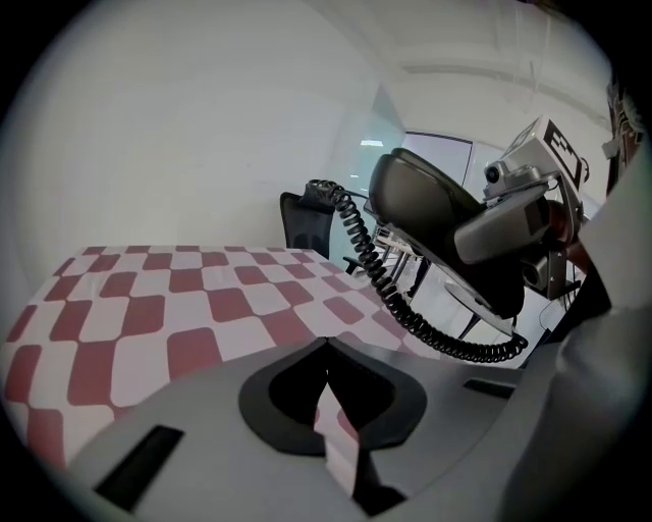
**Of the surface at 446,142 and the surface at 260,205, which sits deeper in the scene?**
The surface at 446,142.

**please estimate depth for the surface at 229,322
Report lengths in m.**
~0.199 m.

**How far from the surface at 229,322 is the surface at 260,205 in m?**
~0.948 m.

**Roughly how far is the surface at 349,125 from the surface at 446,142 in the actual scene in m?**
~1.450 m.

